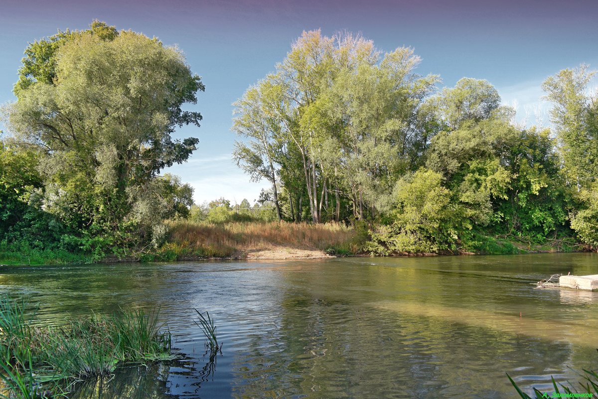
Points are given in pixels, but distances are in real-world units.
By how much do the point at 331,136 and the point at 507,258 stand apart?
18.2 m

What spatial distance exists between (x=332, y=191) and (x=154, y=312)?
32.2 metres

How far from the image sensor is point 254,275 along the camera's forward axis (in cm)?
1839

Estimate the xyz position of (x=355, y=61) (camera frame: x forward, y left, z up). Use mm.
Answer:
(39500, -5899, 14372)

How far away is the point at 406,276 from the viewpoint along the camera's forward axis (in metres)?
17.6

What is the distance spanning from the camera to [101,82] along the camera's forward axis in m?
28.6

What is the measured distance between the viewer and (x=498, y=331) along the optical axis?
24.8ft

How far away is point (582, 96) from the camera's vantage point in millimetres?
40500

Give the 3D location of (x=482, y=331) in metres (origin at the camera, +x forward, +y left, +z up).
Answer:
(7.59, -3.67, -2.64)

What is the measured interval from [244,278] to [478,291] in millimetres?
9733

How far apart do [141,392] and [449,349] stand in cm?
484

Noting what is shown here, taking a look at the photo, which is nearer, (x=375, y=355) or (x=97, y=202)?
(x=375, y=355)

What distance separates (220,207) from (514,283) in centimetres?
4379

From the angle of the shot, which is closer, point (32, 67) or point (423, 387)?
point (423, 387)

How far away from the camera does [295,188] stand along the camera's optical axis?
4603 cm

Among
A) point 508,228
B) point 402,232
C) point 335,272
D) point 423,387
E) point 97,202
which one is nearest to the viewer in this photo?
point 423,387

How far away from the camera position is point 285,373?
5.44 meters

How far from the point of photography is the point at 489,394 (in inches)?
183

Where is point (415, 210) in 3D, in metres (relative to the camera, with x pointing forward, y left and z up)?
(32.41, -10.00, -0.92)

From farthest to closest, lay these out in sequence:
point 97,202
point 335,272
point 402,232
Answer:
point 402,232 → point 97,202 → point 335,272

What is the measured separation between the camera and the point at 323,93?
3672 centimetres

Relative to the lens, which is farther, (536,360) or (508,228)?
(508,228)

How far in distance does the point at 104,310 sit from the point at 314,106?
101 ft
